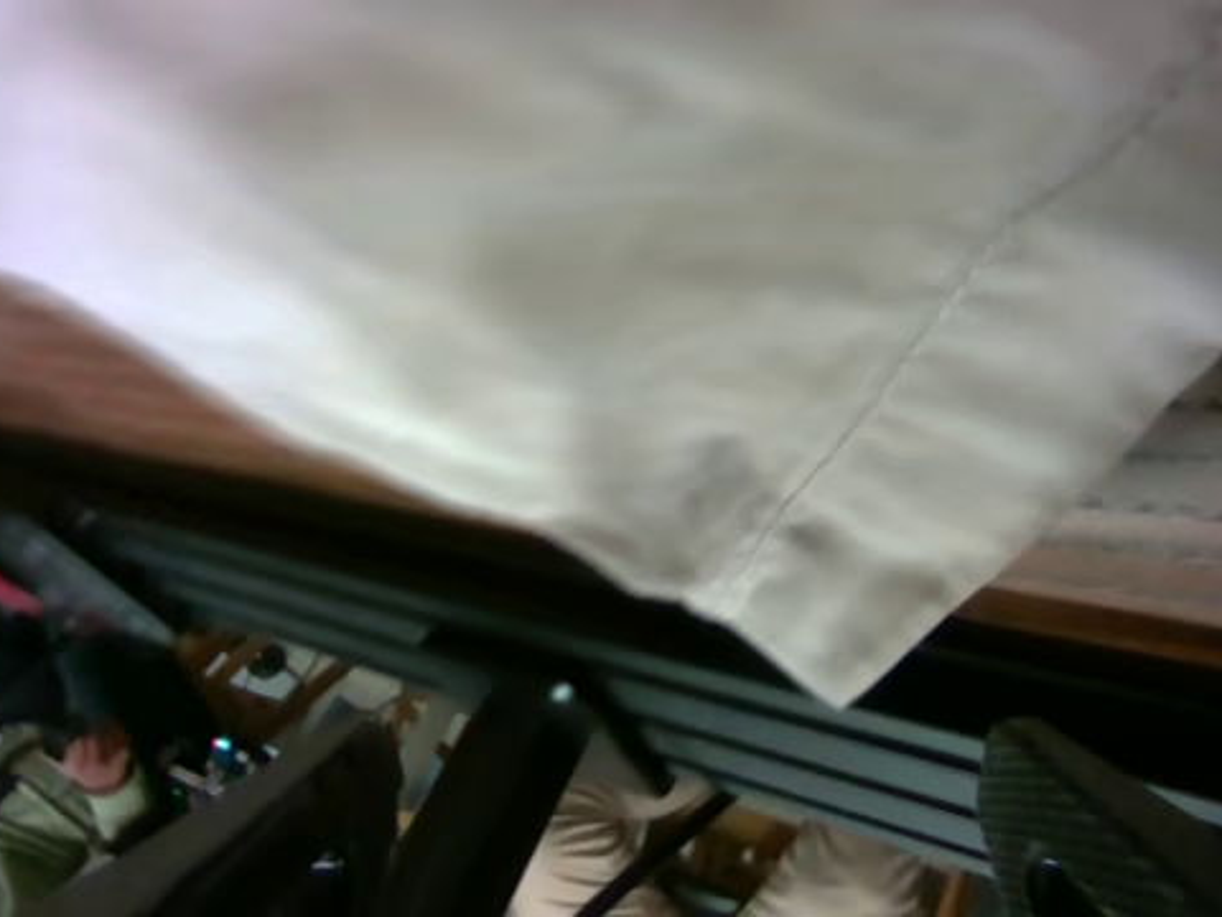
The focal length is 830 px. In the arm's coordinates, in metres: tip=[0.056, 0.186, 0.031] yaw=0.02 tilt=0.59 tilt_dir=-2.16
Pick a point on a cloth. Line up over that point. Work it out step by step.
Cloth: at (742, 284)
Where the gripper would land: (788, 496)
Gap right in the picture ≈ -0.010 m
Gap up in the picture ≈ 0.030 m
Picture right, in the arm's axes = (cos(yaw), sin(yaw)) = (cos(0.02), sin(0.02)) = (1.000, 0.020)
Picture up, in the arm's axes = (-sin(yaw), cos(yaw)) = (-0.020, 1.000)
Move = gap right · picture right + gap up · picture up = -0.010 · (1.000, 0.020) + 0.030 · (-0.020, 1.000) = (-0.011, 0.030) m
Target = tip + move = (0.056, 0.186) + (-0.011, 0.030) = (0.045, 0.216) m
Length of the move = √((-0.011)² + 0.030²) = 0.032 m
Lined up before moving (within 0.02 m)? 0.032 ≥ 0.02, so no
